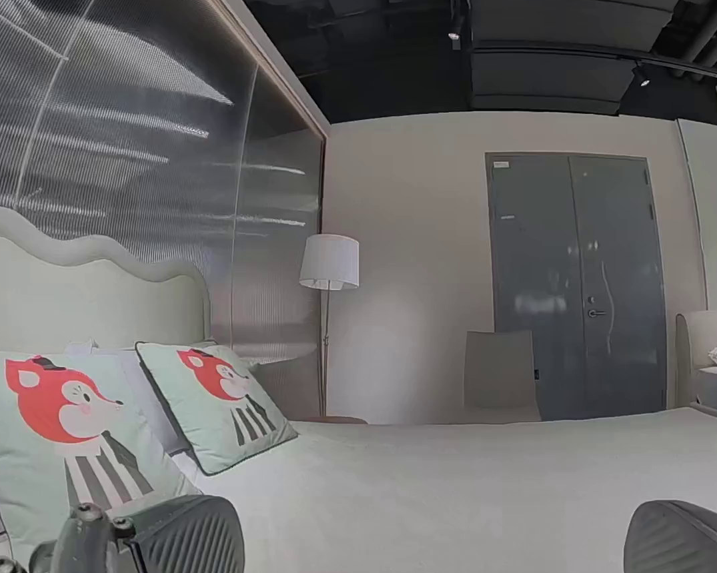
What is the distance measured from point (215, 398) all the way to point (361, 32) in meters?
3.631

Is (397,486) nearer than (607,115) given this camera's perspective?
Yes

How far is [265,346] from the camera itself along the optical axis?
88.70 inches

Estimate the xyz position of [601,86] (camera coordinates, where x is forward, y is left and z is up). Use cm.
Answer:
(234.7, -182.7, 169.0)

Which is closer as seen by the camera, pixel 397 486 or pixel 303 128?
pixel 397 486

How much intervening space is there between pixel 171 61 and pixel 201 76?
0.239 metres

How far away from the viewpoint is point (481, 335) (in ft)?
6.505

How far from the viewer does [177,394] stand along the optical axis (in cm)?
91.4

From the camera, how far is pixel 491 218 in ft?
9.316

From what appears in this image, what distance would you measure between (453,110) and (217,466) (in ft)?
10.479

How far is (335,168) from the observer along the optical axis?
3.260 m

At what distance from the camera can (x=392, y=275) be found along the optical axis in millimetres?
2966

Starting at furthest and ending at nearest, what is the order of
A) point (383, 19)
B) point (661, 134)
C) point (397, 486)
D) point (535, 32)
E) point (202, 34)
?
point (383, 19), point (661, 134), point (535, 32), point (202, 34), point (397, 486)

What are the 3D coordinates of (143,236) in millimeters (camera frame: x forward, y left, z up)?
(1352, 848, 208)

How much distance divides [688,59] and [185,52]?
4079mm

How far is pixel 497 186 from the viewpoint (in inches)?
112.62

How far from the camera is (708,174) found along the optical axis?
2.311m

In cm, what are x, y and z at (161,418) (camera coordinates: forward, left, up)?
(91.5, 55.1, -33.6)

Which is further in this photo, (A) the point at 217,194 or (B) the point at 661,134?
(B) the point at 661,134

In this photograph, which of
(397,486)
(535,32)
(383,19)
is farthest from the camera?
(383,19)

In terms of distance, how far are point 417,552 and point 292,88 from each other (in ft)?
9.507

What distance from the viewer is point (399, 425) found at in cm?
127.7

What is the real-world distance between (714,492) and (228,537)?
79.3 centimetres
